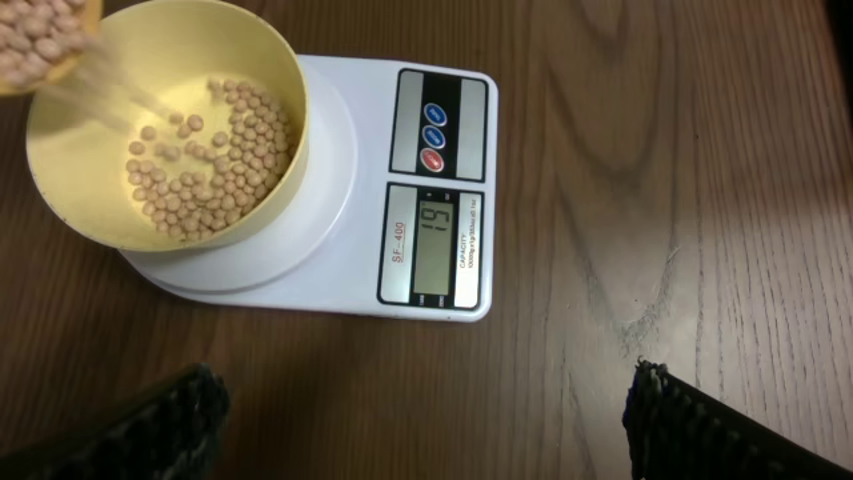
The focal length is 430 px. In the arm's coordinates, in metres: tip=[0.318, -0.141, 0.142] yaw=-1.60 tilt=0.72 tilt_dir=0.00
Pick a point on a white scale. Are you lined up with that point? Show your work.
White scale: pixel (375, 247)
Spot straight below the gripper: (434, 371)
Gap right in the picture ≈ -0.032 m
Gap up in the picture ≈ 0.065 m
Picture right, in the arm's axes = (cos(yaw), sin(yaw)) = (cos(-1.60), sin(-1.60)) = (-0.029, -1.000)
Picture up, in the arm's axes = (-sin(yaw), cos(yaw)) = (1.000, -0.029)
Move = gap right × picture right + gap up × picture up = -0.032 × (-0.029, -1.000) + 0.065 × (1.000, -0.029) = (0.066, 0.030) m
Goal = tip + move = (0.318, -0.141) + (0.066, 0.030) = (0.384, -0.111) m
Length of the move = √(0.066² + 0.030²) = 0.072 m
Lined up (within 0.02 m)? 0.072 ≥ 0.02, so no
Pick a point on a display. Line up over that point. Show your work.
Display: pixel (433, 212)
Spot straight below the gripper: (434, 371)
Gap right in the picture ≈ -0.001 m
Gap up in the picture ≈ 0.086 m
Picture right, in the arm's axes = (cos(yaw), sin(yaw)) = (cos(-1.60), sin(-1.60)) = (-0.029, -1.000)
Picture up, in the arm's axes = (-sin(yaw), cos(yaw)) = (1.000, -0.029)
Move = gap right × picture right + gap up × picture up = -0.001 × (-0.029, -1.000) + 0.086 × (1.000, -0.029) = (0.086, -0.001) m
Goal = tip + move = (0.318, -0.141) + (0.086, -0.001) = (0.404, -0.142) m
Length of the move = √(0.086² + (-0.001)²) = 0.086 m
Lined up before the move (within 0.02 m)? 0.086 ≥ 0.02, so no
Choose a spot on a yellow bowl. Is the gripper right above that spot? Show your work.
Yellow bowl: pixel (181, 42)
Spot straight below the gripper: (434, 371)
Gap right in the picture ≈ -0.126 m
Gap up in the picture ≈ 0.158 m
Picture right, in the arm's axes = (cos(yaw), sin(yaw)) = (cos(-1.60), sin(-1.60)) = (-0.029, -1.000)
Picture up, in the arm's axes = (-sin(yaw), cos(yaw)) = (1.000, -0.029)
Move = gap right × picture right + gap up × picture up = -0.126 × (-0.029, -1.000) + 0.158 × (1.000, -0.029) = (0.162, 0.121) m
Goal = tip + move = (0.318, -0.141) + (0.162, 0.121) = (0.480, -0.020) m
Length of the move = √(0.162² + 0.121²) = 0.202 m
Lined up (within 0.02 m)? 0.202 ≥ 0.02, so no
